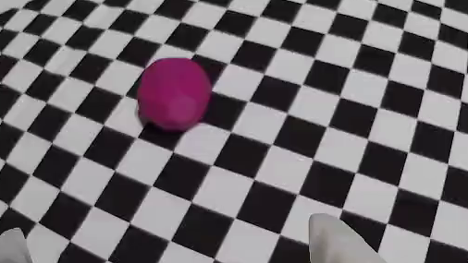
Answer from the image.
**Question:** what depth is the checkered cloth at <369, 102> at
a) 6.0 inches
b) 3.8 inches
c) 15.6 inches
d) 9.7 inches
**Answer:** d

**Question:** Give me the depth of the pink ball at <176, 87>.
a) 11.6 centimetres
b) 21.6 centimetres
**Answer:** b

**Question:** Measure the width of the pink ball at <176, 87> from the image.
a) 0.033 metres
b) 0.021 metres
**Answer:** a

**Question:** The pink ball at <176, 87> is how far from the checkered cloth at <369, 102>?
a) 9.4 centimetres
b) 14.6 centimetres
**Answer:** a

